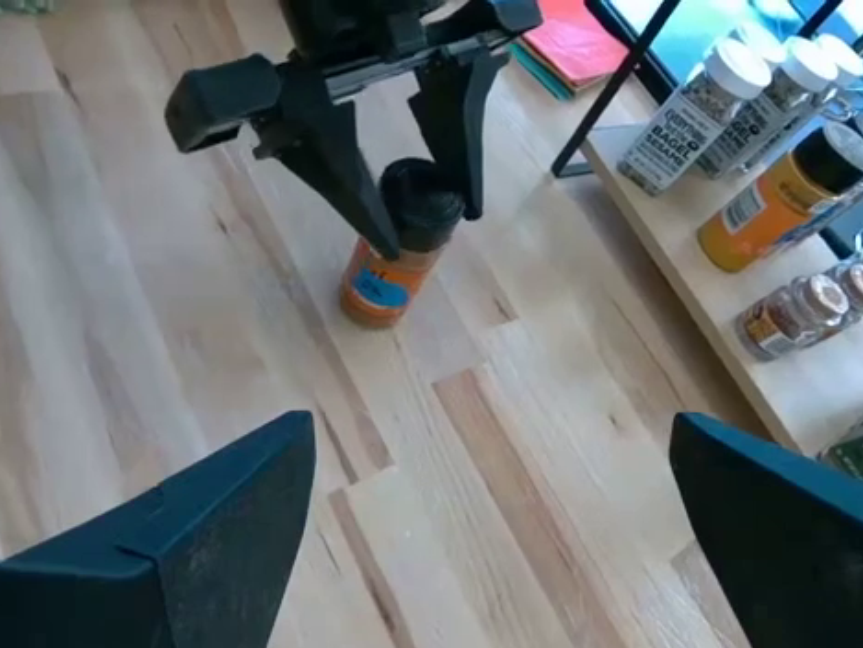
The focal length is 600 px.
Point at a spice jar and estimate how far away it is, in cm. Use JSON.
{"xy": [689, 122], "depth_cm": 40.9}
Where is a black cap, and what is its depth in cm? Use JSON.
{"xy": [836, 159], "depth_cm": 36.9}
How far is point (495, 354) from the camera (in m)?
0.39
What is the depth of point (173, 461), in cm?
29.0
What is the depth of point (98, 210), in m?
0.34
